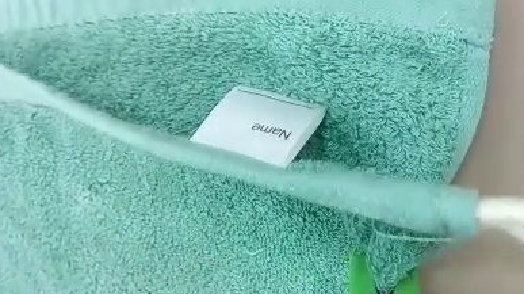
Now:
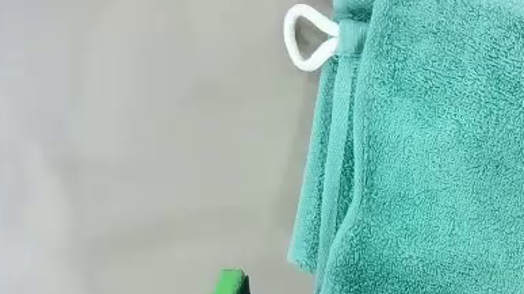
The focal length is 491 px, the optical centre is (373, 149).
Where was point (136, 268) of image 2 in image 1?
out of view
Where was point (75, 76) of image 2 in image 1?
out of view
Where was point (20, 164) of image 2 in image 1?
out of view
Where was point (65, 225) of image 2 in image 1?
out of view
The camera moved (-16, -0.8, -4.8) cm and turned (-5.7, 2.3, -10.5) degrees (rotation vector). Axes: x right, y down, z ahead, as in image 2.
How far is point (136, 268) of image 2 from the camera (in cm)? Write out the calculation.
In image 1: out of view, so can't triangulate
Depth by eye ≈ 29.8 cm
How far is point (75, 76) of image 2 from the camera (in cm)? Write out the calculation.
In image 1: out of view, so can't triangulate
Depth by eye ≈ 25.1 cm
